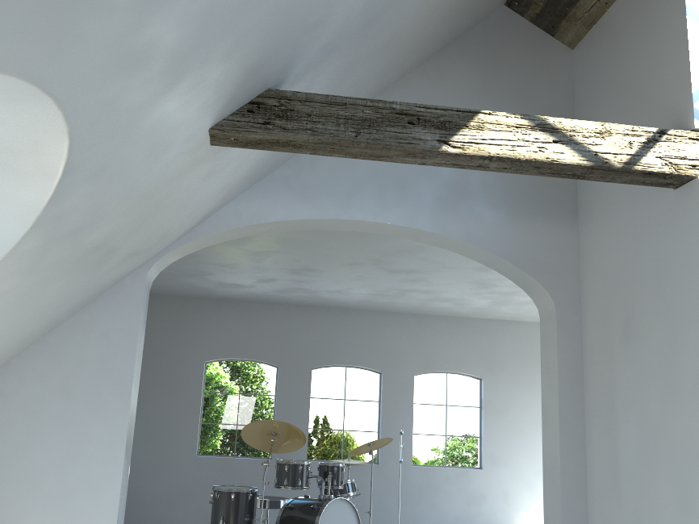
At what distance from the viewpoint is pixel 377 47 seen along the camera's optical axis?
3912 millimetres

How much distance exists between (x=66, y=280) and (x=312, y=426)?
6203mm

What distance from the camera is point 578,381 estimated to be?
4513 mm

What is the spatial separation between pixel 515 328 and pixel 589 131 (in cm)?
675

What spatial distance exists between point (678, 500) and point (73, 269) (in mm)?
3144

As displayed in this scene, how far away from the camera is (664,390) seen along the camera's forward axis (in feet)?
12.0

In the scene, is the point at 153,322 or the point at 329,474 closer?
the point at 329,474

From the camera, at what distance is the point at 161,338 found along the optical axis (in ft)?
30.3

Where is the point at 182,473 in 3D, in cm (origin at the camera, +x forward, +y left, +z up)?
(889, 209, -264)

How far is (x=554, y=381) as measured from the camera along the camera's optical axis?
14.9ft

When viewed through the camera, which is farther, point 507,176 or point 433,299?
point 433,299

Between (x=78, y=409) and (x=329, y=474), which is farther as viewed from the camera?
(x=329, y=474)

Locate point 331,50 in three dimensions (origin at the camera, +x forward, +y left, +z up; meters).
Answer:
(3.46, 0.09, 1.02)

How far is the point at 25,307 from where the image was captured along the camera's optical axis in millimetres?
3497

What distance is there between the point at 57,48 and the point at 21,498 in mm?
2877

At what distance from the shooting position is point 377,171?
464cm

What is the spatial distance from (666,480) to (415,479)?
6.02m

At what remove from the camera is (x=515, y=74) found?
4947 mm

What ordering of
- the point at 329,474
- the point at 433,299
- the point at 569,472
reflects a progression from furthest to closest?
the point at 433,299 > the point at 329,474 > the point at 569,472

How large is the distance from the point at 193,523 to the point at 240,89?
7094 millimetres

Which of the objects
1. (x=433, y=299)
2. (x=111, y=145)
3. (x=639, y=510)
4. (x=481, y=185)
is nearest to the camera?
(x=111, y=145)

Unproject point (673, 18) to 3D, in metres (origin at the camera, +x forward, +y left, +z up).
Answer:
(3.83, -1.71, 1.29)

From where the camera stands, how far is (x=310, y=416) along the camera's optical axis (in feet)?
30.8
